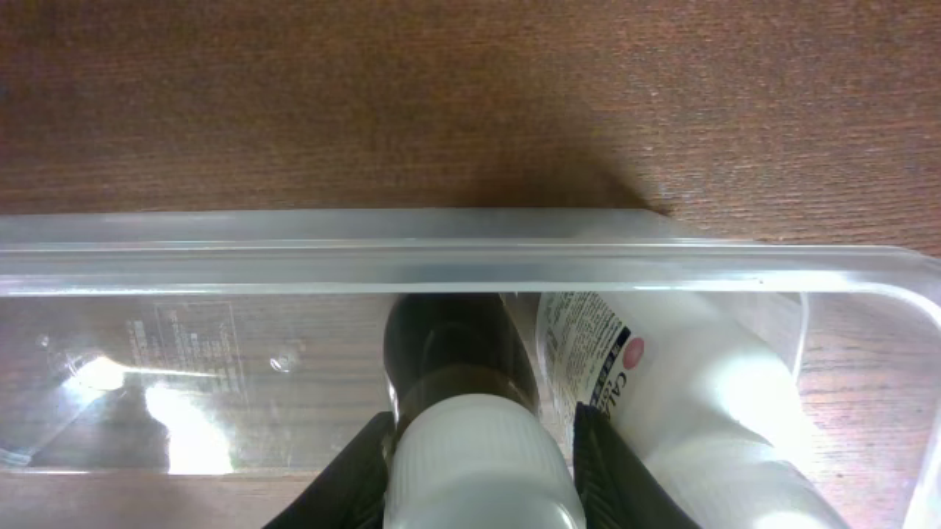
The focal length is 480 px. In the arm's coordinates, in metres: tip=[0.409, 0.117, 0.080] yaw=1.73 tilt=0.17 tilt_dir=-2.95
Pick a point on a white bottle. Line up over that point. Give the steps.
White bottle: pixel (691, 397)
Where the gripper would land: (468, 294)
Error right in the picture ~ 0.039 m
Error up in the picture ~ 0.016 m (as if seen from straight overhead; perspective puts the point's pixel below the landing spot)
Picture right, in the arm's axes = (cos(yaw), sin(yaw)) = (cos(1.73), sin(1.73)) = (-0.159, 0.987)
Picture up, in the arm's axes = (-sin(yaw), cos(yaw)) = (-0.987, -0.159)
Move = error right * picture right + error up * picture up = 0.039 * (-0.159, 0.987) + 0.016 * (-0.987, -0.159) = (-0.022, 0.036) m
New position = tip + move = (0.409, 0.117) + (-0.022, 0.036) = (0.387, 0.153) m
Length of the move = sqrt((-0.022)**2 + 0.036**2) = 0.042 m
Lined up before moving (within 0.02 m)? 0.042 >= 0.02, so no
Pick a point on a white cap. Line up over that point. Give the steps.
White cap: pixel (471, 428)
Where the gripper would land: (468, 294)
Error right in the picture ~ 0.001 m
Error up in the picture ~ 0.014 m (as if seen from straight overhead; perspective puts the point's pixel below the landing spot)
Picture right, in the arm's axes = (cos(yaw), sin(yaw)) = (cos(1.73), sin(1.73)) = (-0.159, 0.987)
Picture up, in the arm's axes = (-sin(yaw), cos(yaw)) = (-0.987, -0.159)
Move = error right * picture right + error up * picture up = 0.001 * (-0.159, 0.987) + 0.014 * (-0.987, -0.159) = (-0.014, -0.001) m
New position = tip + move = (0.409, 0.117) + (-0.014, -0.001) = (0.395, 0.116) m
Length of the move = sqrt((-0.014)**2 + (-0.001)**2) = 0.014 m
Lined up before moving (within 0.02 m)? 0.014 < 0.02, so yes
